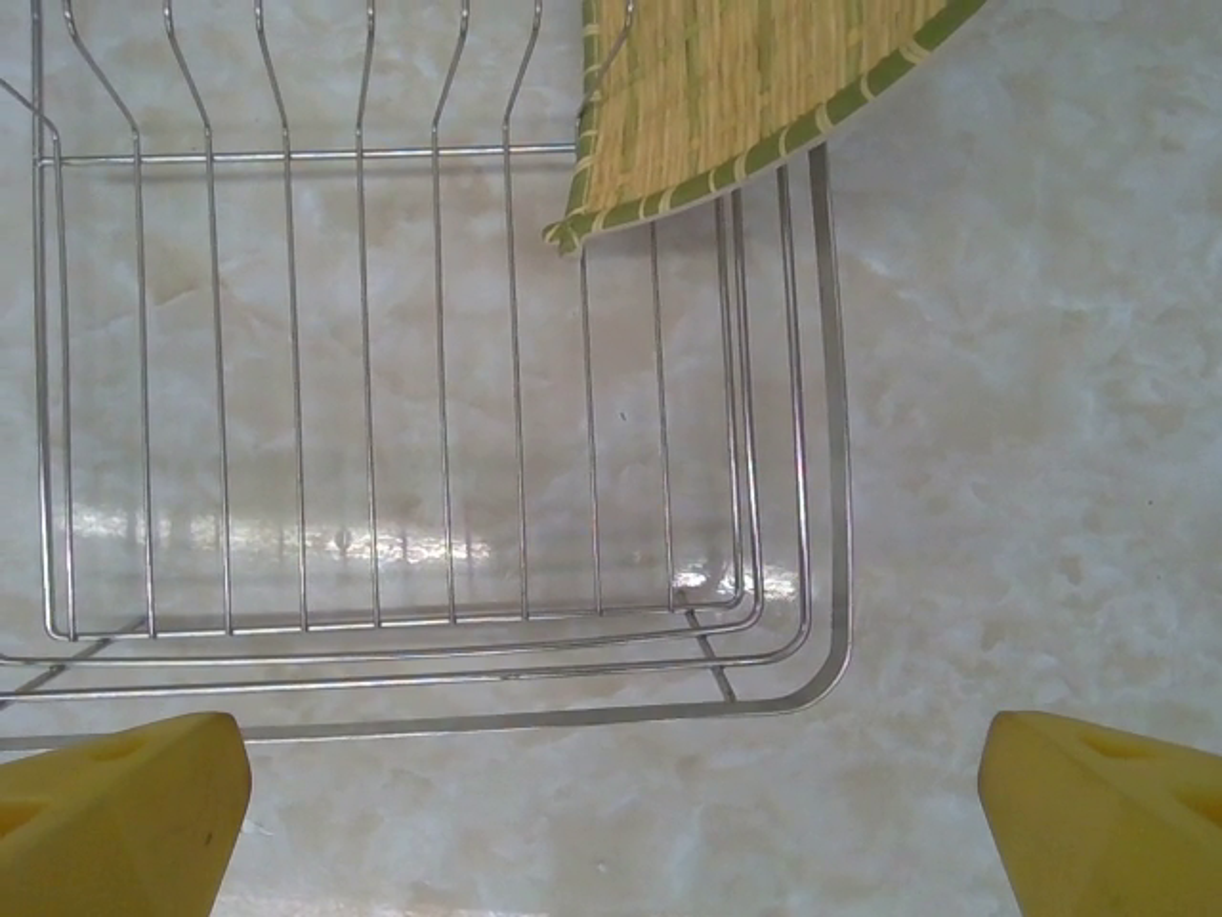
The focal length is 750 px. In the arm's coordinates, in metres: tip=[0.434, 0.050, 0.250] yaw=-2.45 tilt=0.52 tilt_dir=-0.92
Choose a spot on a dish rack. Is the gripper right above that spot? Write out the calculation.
Dish rack: pixel (392, 469)
Going straight down, the gripper lands at: (599, 586)
Offset right in the picture ≈ -0.090 m
Offset up in the picture ≈ 0.053 m
Picture right, in the arm's axes = (cos(yaw), sin(yaw)) = (cos(-2.45), sin(-2.45)) = (-0.770, -0.638)
Picture up, in the arm's axes = (-sin(yaw), cos(yaw)) = (0.638, -0.770)
Move = offset right × picture right + offset up × picture up = -0.090 × (-0.770, -0.638) + 0.053 × (0.638, -0.770) = (0.103, 0.017) m
Goal = tip + move = (0.434, 0.050) + (0.103, 0.017) = (0.537, 0.067) m
Length of the move = √(0.103² + 0.017²) = 0.104 m
Lined up (within 0.02 m)? 0.104 ≥ 0.02, so no
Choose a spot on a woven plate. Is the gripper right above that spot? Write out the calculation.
Woven plate: pixel (718, 86)
Going straight down, the gripper lands at: (599, 586)
Offset right in the picture ≈ 0.039 m
Offset up in the picture ≈ 0.170 m
Picture right, in the arm's axes = (cos(yaw), sin(yaw)) = (cos(-2.45), sin(-2.45)) = (-0.770, -0.638)
Picture up, in the arm's axes = (-sin(yaw), cos(yaw)) = (0.638, -0.770)
Move = offset right × picture right + offset up × picture up = 0.039 × (-0.770, -0.638) + 0.170 × (0.638, -0.770) = (0.078, -0.156) m
Goal = tip + move = (0.434, 0.050) + (0.078, -0.156) = (0.512, -0.106) m
Length of the move = √(0.078² + (-0.156)²) = 0.174 m
Lined up (within 0.02 m)? 0.174 ≥ 0.02, so no
